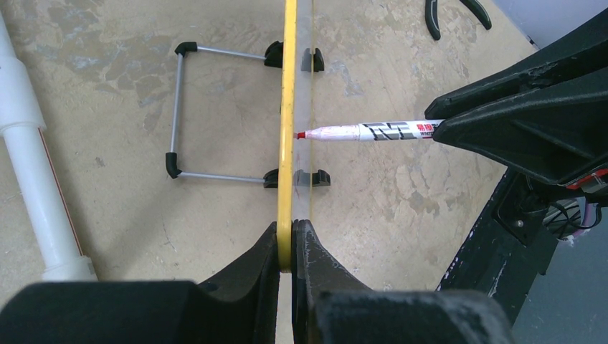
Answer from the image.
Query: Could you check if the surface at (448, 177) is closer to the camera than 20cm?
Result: Nope
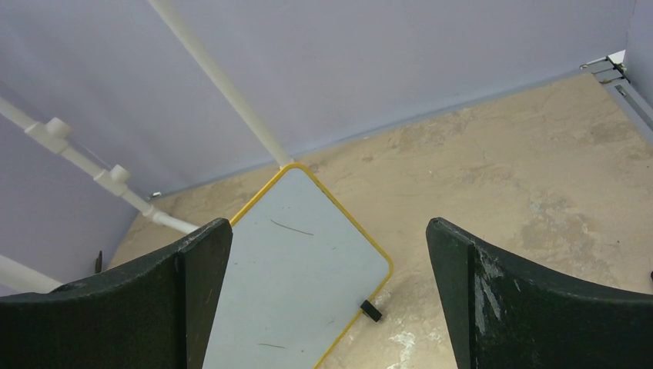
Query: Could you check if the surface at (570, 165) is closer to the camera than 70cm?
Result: Yep
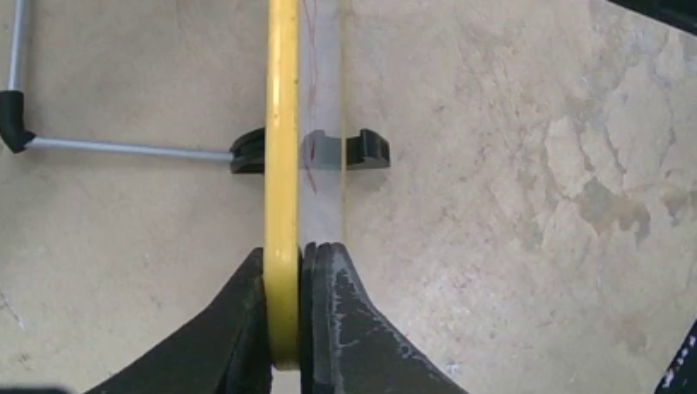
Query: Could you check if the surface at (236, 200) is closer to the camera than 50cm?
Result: Yep
